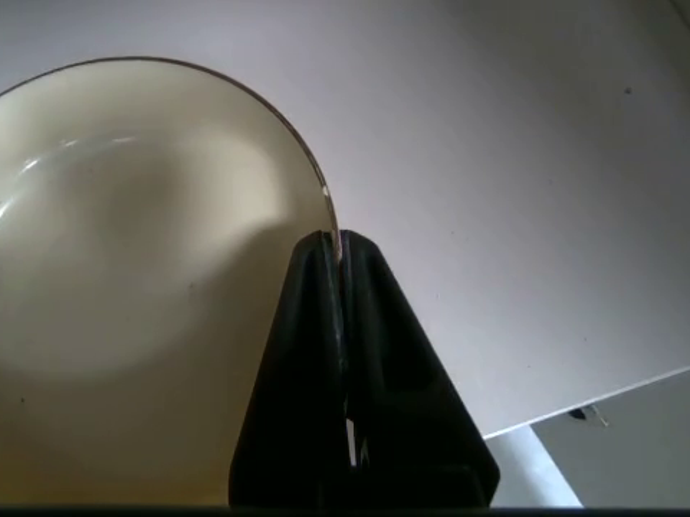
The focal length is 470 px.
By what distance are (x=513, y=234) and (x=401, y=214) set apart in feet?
0.122

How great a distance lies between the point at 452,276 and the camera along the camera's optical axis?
0.160 m

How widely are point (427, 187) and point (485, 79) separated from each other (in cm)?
4.9

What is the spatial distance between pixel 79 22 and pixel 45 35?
17mm

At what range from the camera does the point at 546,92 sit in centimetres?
17.9

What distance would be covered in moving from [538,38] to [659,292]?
0.331 ft

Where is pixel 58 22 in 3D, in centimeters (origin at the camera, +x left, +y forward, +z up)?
(13.1, 20.6, 10.9)

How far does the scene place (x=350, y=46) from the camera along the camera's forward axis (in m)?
0.190

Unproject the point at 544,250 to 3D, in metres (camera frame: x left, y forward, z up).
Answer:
(-0.065, 0.161, 0.002)

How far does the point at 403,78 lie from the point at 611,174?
8.0 centimetres

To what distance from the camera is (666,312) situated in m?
0.157

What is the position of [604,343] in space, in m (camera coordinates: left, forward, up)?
(-0.079, 0.153, -0.026)

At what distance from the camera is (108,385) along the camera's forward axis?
156 millimetres

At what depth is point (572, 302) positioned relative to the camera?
15.6 centimetres

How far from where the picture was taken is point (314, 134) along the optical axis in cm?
17.9

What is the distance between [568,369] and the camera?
0.150m

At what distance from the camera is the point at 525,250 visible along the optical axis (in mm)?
162

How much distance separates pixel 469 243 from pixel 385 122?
5.5 centimetres
